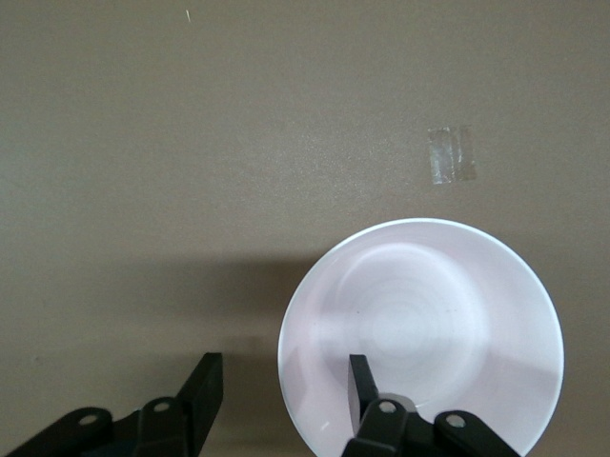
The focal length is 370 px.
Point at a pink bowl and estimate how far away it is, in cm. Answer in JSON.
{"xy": [429, 323], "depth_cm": 19.7}
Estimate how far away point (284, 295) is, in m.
0.200
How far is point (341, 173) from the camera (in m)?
0.196
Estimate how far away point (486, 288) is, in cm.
18.3
